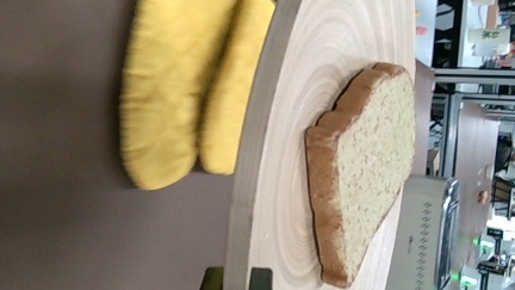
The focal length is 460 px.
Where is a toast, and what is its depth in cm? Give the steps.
Location: (363, 170)
Endpoints: (359, 72), (359, 269)
Size in the image = 269 − 72 = 197 px
Actual size ≈ 10.3 cm
Depth = focal length × actual size ÷ size in the image = 460 × 10.3 ÷ 197 = 24.1 cm
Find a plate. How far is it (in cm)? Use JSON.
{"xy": [322, 60], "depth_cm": 20.3}
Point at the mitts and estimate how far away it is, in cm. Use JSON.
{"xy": [186, 74], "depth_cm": 43.5}
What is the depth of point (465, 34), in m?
2.145
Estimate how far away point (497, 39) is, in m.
2.117
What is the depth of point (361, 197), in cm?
23.3
